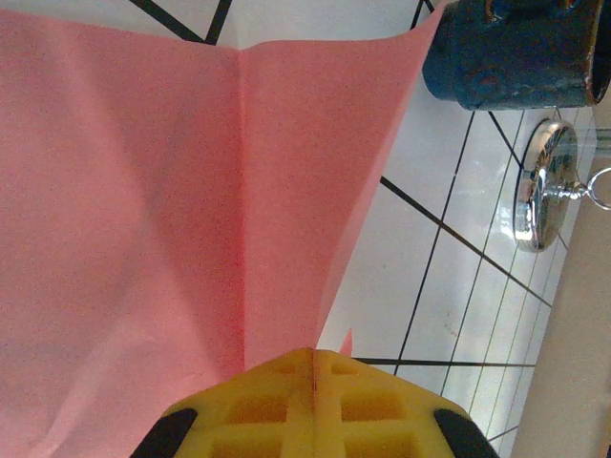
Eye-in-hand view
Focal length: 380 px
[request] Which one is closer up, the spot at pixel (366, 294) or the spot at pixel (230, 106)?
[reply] The spot at pixel (230, 106) is in front.
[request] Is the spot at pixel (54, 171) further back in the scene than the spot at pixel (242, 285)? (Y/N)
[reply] N.
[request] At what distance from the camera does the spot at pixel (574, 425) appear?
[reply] Maybe 62 cm.
